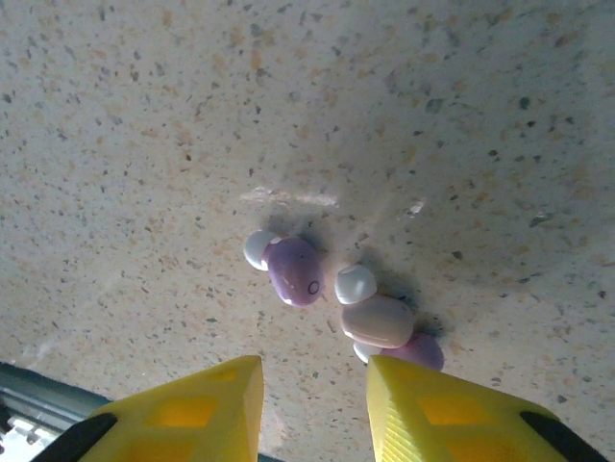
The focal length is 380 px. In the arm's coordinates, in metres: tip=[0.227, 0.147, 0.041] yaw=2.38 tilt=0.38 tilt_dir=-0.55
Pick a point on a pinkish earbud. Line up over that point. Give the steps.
Pinkish earbud: at (378, 321)
Spot straight below the gripper: (344, 308)
Gap right in the picture: about 0.011 m
Gap up in the picture: about -0.001 m
Picture right, in the arm's axes = (cos(yaw), sin(yaw)) = (cos(2.38), sin(2.38)) = (-0.724, 0.690)
Picture up, in the arm's axes = (-sin(yaw), cos(yaw)) = (-0.690, -0.724)
Move = gap right * picture right + gap up * picture up = 0.011 * (-0.724, 0.690) + (-0.001) * (-0.690, -0.724) = (-0.007, 0.008) m
Target = tip + move = (0.227, 0.147) + (-0.007, 0.008) = (0.220, 0.155) m
Length of the move = sqrt((-0.007)^2 + 0.008^2) = 0.011 m
Lined up before the move (within 0.02 m)? 0.011 < 0.02, so yes
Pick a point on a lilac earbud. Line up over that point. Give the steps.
Lilac earbud: at (295, 270)
Spot straight below the gripper: (344, 308)
Gap right in the picture: about -0.015 m
Gap up in the picture: about 0.014 m
Picture right, in the arm's axes = (cos(yaw), sin(yaw)) = (cos(2.38), sin(2.38)) = (-0.724, 0.690)
Picture up, in the arm's axes = (-sin(yaw), cos(yaw)) = (-0.690, -0.724)
Move = gap right * picture right + gap up * picture up = -0.015 * (-0.724, 0.690) + 0.014 * (-0.690, -0.724) = (0.001, -0.020) m
Target = tip + move = (0.227, 0.147) + (0.001, -0.020) = (0.228, 0.127) m
Length of the move = sqrt(0.001^2 + (-0.020)^2) = 0.02002 m
Lined up before the move (within 0.02 m)? 0.02002 >= 0.02, so no
